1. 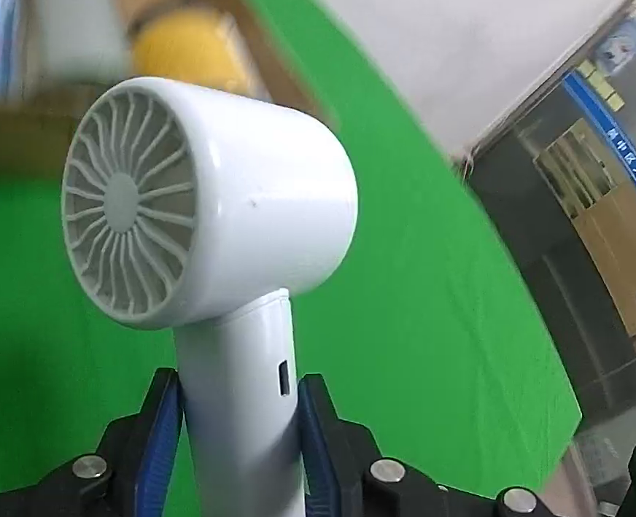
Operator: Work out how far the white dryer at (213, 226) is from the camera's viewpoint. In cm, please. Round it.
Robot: Roughly 8 centimeters
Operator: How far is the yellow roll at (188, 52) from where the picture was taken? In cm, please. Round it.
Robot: Roughly 25 centimeters
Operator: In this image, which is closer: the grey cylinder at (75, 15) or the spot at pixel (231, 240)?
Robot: The spot at pixel (231, 240)
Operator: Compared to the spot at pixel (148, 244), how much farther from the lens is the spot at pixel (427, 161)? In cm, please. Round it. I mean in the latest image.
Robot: Roughly 59 centimeters
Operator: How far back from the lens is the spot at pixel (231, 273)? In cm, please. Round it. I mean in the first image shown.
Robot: Roughly 9 centimeters
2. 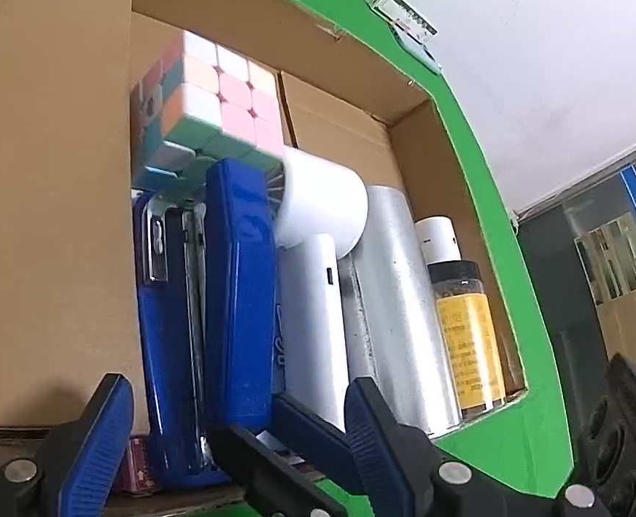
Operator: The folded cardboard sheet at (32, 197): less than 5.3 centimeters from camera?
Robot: No
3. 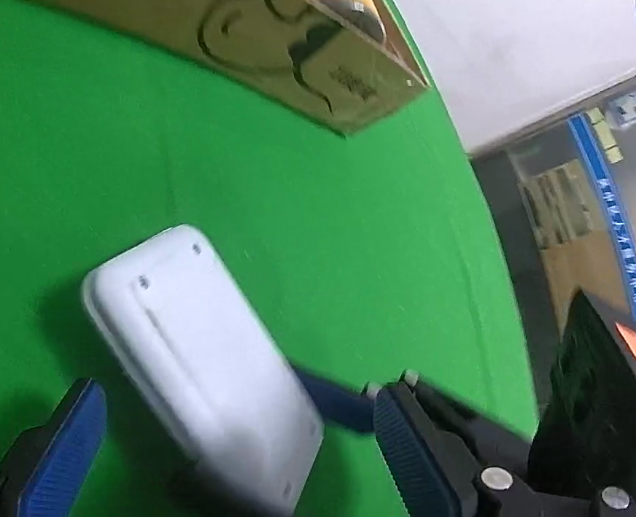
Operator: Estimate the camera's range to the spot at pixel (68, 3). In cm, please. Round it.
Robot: Roughly 15 centimeters
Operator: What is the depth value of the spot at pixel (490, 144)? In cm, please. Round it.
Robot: Roughly 236 centimeters
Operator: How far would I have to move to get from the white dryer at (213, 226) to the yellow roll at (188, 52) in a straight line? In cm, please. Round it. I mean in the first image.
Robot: Roughly 22 centimeters
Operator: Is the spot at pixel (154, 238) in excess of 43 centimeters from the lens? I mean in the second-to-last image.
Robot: No
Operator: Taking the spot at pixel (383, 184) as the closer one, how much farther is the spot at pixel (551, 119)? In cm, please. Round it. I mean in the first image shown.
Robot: Roughly 160 centimeters
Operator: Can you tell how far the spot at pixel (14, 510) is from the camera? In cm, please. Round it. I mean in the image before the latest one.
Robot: Roughly 5 centimeters
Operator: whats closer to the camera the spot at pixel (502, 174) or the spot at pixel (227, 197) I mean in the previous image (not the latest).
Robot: The spot at pixel (227, 197)
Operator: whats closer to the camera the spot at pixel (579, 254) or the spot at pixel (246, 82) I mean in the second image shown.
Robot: The spot at pixel (246, 82)
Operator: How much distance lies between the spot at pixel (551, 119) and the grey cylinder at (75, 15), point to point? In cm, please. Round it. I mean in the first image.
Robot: Roughly 246 centimeters
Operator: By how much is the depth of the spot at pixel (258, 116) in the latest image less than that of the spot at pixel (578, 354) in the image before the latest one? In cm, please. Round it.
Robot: 192 centimeters
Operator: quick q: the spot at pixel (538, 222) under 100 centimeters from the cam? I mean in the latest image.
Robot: No
